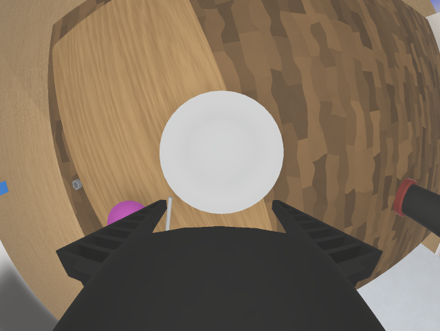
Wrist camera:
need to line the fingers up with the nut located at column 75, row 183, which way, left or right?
left
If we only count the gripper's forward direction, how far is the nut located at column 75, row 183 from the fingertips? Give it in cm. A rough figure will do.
11
